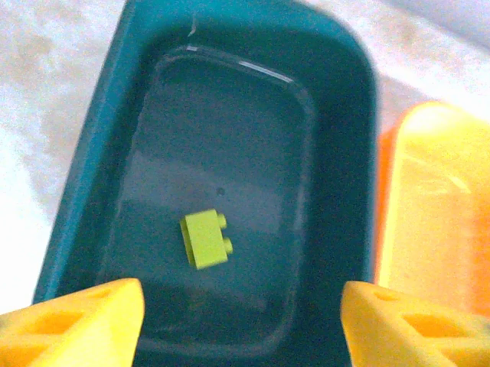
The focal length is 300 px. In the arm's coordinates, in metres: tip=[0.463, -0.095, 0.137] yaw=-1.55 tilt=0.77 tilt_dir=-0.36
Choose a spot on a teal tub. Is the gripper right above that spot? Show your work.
Teal tub: pixel (352, 115)
Where the gripper would land: (182, 276)
Error right in the picture ≈ 0.105 m
Error up in the picture ≈ 0.112 m
Picture right, in the arm's axes = (cos(yaw), sin(yaw)) = (cos(-1.55), sin(-1.55)) = (0.021, -1.000)
Picture up, in the arm's axes = (-sin(yaw), cos(yaw)) = (1.000, 0.021)
Move = error right × picture right + error up × picture up = 0.105 × (0.021, -1.000) + 0.112 × (1.000, 0.021) = (0.114, -0.103) m
New position = tip + move = (0.463, -0.095) + (0.114, -0.103) = (0.577, -0.198) m
Distance to move = √(0.114² + (-0.103)²) = 0.154 m
Lined up (within 0.02 m)? 0.154 ≥ 0.02, so no
